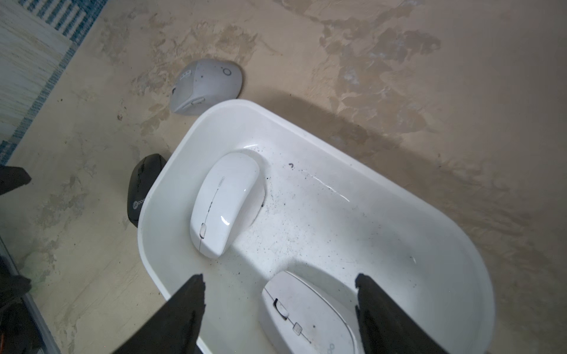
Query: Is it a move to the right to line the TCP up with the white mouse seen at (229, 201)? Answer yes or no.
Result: No
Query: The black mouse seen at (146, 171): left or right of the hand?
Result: left
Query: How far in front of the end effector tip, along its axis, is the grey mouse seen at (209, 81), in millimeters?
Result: 206
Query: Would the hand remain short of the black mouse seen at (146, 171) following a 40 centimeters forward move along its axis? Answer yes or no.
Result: No
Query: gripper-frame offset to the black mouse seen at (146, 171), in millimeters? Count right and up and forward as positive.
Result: (-174, -23, 168)
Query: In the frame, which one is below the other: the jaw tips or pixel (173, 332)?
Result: Pixel (173, 332)
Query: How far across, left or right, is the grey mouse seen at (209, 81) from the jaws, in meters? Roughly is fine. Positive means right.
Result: -0.09
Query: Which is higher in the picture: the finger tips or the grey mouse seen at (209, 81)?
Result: The grey mouse seen at (209, 81)
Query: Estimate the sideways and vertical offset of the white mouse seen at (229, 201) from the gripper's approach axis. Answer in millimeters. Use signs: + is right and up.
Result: (-53, -24)
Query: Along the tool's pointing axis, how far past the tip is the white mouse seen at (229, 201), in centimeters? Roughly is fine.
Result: 11
